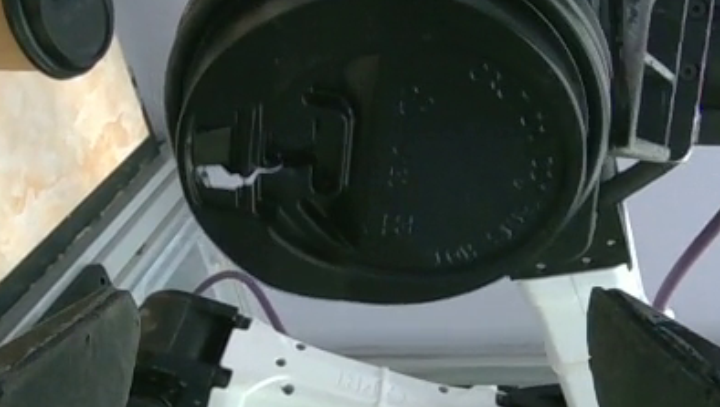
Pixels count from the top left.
(1) What's the depth to the point at (x=406, y=320)? A rough figure will do. Write numbers in words.
Solution: eighty-nine centimetres
(2) Camera-to-point at (x=370, y=227) range? A rough figure will do. Write numbers in words.
Solution: sixteen centimetres
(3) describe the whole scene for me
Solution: A round black lid with raised lettering and a tab fills the upper middle of the view, with dark gripper fingertips at the lower left and right corners. Behind it are white and black robot arm parts, some purple cable and a pale grey surface. At the upper left, part of another black-lidded cup is next to a tan, marbled-looking surface.
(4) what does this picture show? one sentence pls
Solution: A close wrist-camera view of a black cup lid near a gripper's fingertips, with white and black robot arm parts behind it and another black-lidded cup partly visible in the corner.
(5) Tell me how much more distant the point at (x=61, y=6) is than the point at (x=192, y=148). A rough figure will do. Write numbers in words.
Solution: thirty-one centimetres
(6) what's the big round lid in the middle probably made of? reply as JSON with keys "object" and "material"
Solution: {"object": "round lid", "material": "plastic"}
